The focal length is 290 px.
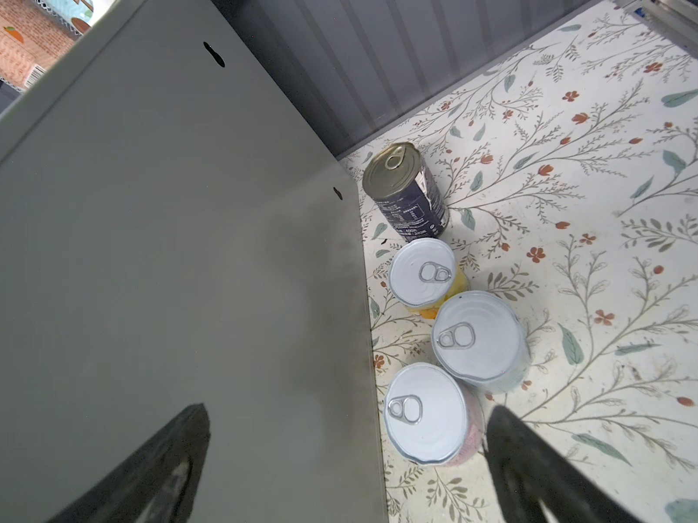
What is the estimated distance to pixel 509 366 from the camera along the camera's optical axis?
0.772 feet

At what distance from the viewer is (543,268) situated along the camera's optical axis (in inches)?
12.03

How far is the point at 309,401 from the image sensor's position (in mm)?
249

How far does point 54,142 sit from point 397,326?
1.095 ft

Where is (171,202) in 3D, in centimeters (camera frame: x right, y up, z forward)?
(-11.7, 3.7, 19.2)

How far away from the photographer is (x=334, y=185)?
17.29 inches

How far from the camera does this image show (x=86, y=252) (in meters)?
0.143

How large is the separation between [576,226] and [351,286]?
25.5 cm

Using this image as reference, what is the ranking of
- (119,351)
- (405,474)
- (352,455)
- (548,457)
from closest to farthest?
(548,457) < (119,351) < (352,455) < (405,474)

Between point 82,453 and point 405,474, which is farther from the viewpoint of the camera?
point 405,474

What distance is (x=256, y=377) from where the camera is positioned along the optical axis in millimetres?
210

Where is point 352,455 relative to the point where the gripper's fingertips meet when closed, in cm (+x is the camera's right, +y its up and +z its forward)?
(0.4, -12.0, 18.1)

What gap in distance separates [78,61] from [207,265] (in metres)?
0.132

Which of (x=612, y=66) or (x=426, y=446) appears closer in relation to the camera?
(x=426, y=446)

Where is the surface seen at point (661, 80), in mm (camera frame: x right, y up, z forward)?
(341, 185, 319)

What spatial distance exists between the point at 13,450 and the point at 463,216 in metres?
0.406

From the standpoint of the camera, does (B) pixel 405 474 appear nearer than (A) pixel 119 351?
No

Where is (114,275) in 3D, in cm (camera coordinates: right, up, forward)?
(-12.1, -0.7, 15.1)

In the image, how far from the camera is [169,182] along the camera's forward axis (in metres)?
0.196

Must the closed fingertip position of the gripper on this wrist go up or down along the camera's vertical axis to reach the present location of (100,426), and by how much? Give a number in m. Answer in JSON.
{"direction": "down", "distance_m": 0.019}

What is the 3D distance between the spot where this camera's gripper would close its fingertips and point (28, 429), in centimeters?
12.0

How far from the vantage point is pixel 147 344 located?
0.154 m

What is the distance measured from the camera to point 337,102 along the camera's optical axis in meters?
0.552

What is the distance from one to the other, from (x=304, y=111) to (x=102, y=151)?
45.6cm

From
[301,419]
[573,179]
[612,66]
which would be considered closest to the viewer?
[301,419]

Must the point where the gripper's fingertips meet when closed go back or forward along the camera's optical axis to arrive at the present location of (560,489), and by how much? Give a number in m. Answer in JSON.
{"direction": "back", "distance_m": 0.031}

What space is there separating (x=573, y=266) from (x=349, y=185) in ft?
1.068
